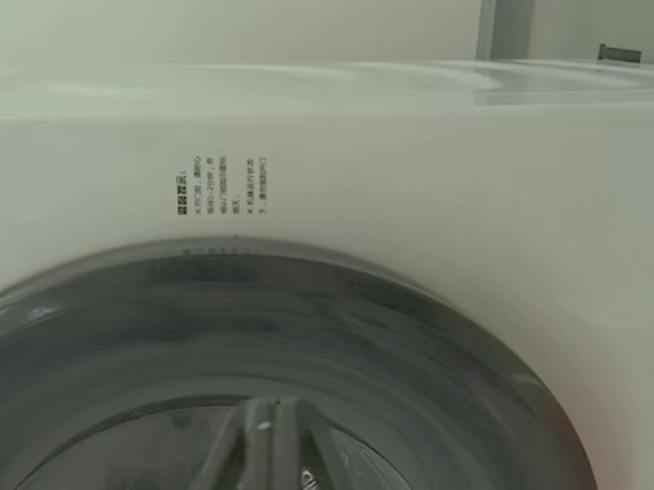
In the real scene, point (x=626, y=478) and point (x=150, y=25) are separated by 79 cm, point to point.
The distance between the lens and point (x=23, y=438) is 41 cm.
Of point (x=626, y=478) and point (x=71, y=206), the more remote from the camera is point (x=626, y=478).
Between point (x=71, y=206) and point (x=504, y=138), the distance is 24 cm.
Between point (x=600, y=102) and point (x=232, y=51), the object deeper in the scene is point (x=232, y=51).
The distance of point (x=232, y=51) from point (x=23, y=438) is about 71 cm.
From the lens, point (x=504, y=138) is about 45 cm away.
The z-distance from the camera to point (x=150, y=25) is 102 cm.
